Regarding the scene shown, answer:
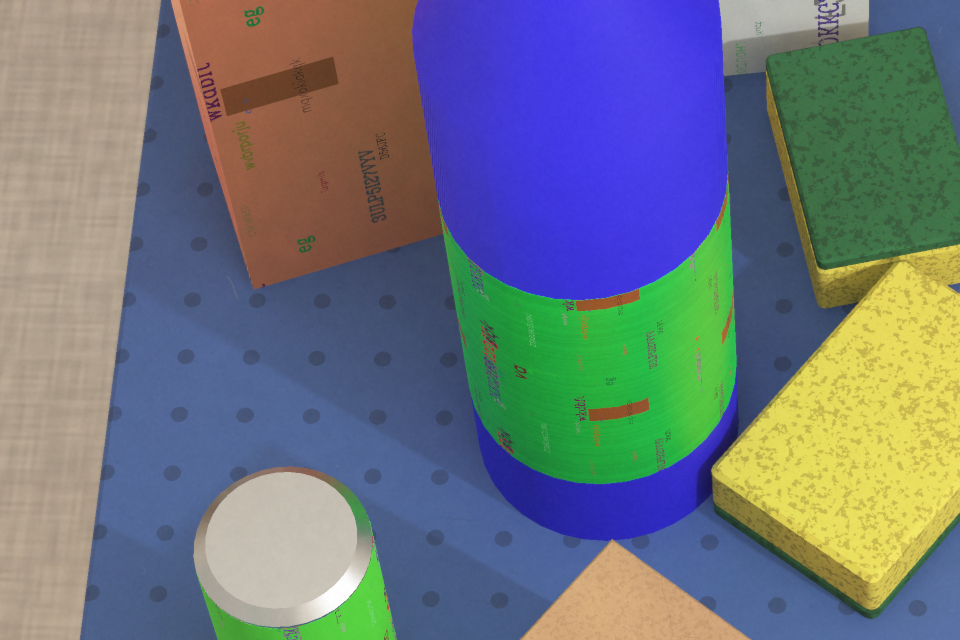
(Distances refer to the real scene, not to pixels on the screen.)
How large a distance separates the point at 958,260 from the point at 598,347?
0.185 m

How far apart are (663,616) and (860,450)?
0.112m

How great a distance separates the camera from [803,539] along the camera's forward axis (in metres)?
1.200

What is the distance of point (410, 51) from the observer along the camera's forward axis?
1205 millimetres

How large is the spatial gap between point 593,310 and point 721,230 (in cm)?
4.8

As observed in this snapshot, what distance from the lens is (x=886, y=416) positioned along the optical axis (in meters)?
1.218

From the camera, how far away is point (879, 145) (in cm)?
126.8

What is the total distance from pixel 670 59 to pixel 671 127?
0.021 metres

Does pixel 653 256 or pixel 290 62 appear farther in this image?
pixel 290 62

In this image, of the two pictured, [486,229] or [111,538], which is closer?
[486,229]

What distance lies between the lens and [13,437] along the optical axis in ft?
7.400

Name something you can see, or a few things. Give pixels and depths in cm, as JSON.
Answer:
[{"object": "sponge", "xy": [859, 447], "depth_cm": 121.3}]

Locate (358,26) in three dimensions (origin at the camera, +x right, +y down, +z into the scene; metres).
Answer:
(-0.039, -0.093, 1.186)

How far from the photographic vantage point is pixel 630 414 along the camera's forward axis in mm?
1165

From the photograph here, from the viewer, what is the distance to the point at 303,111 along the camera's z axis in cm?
121.6

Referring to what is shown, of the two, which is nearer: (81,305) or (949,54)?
(949,54)

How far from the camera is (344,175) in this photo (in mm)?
1253

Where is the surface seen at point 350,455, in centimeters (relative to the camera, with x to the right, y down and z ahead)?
(-4.4, 4.6, 126.0)
